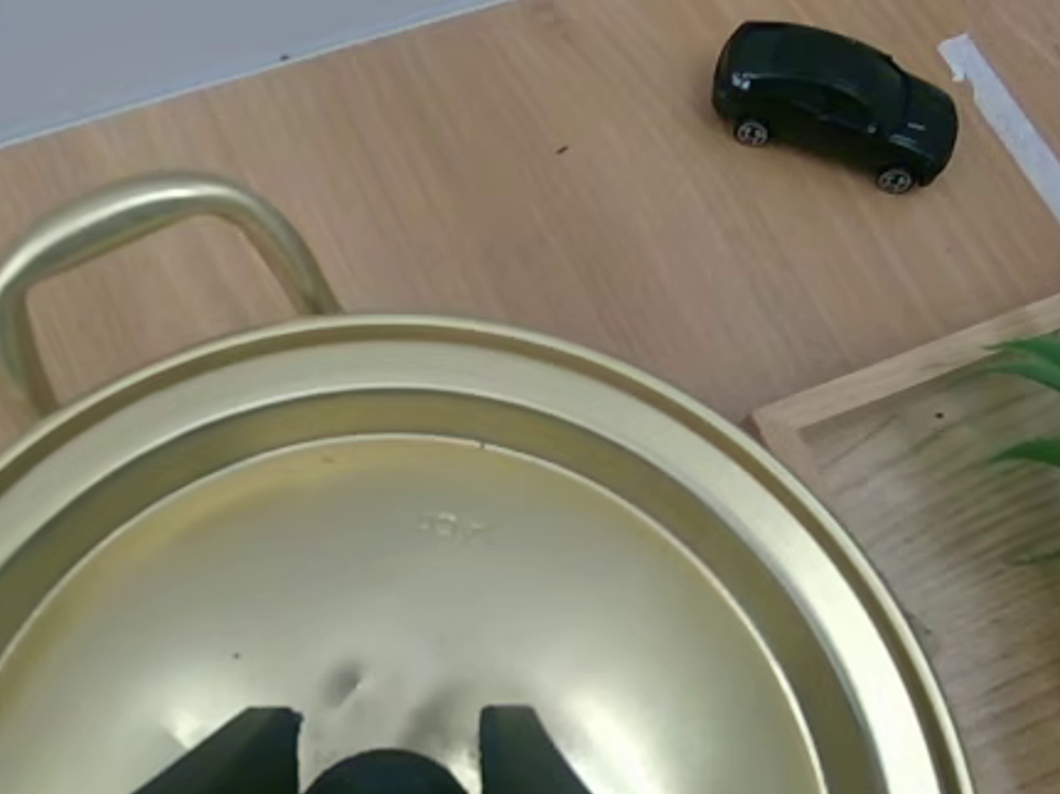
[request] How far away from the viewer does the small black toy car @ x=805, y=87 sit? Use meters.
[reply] ~0.249 meters.
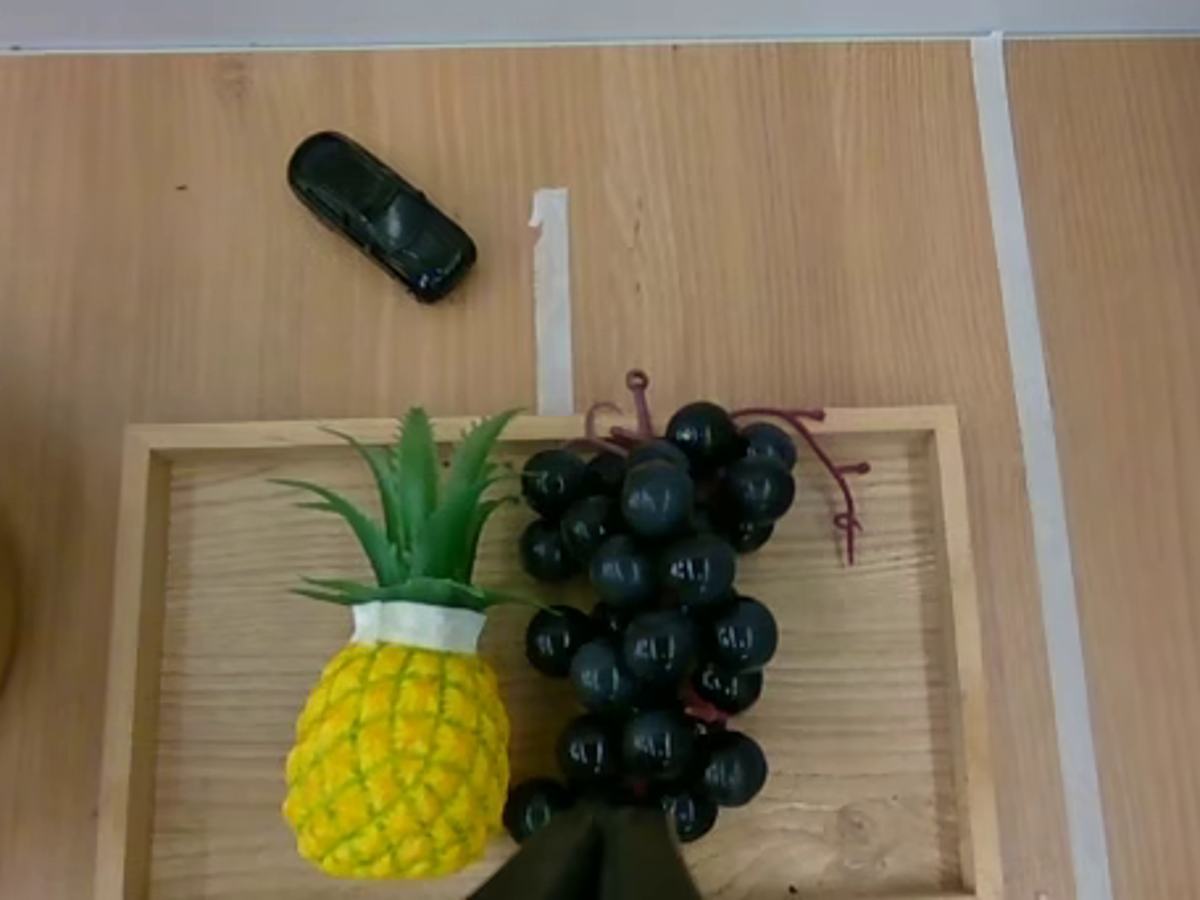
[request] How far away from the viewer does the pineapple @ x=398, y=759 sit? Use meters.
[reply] ~0.259 meters.
